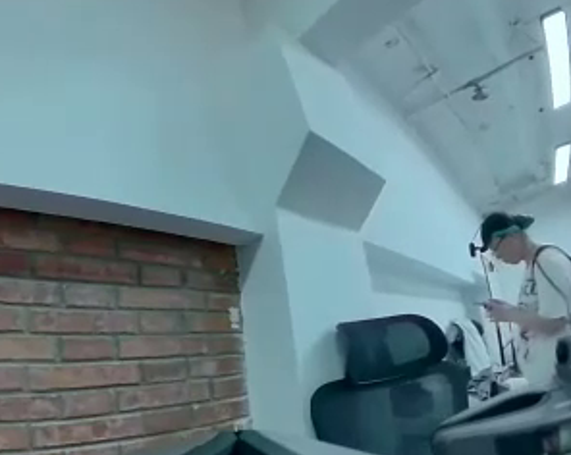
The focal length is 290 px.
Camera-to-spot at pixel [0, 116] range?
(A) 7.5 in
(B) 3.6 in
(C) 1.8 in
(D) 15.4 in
(D)
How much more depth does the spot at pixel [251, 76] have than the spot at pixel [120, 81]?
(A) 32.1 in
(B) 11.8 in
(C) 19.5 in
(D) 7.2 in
(B)
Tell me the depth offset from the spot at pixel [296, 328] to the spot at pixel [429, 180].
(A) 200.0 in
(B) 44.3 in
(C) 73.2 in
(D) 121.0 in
(C)
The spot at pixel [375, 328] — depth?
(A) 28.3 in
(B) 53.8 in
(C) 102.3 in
(A)
